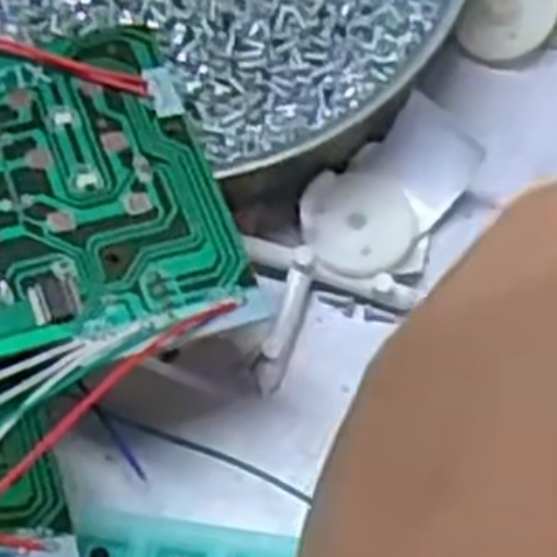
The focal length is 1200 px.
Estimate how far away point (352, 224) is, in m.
0.244
